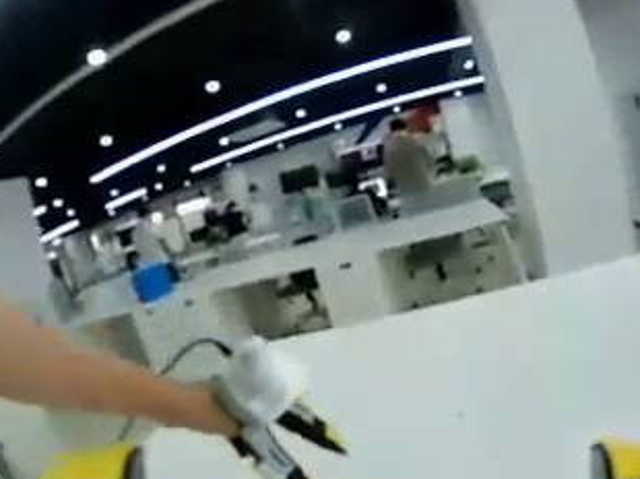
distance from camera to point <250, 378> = 37.1 centimeters.
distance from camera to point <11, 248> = 390.7 centimeters.
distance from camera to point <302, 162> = 539.9 centimeters.
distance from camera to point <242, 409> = 38.0 centimeters.
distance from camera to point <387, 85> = 509.4 centimeters.
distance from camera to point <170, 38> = 327.6 centimeters.
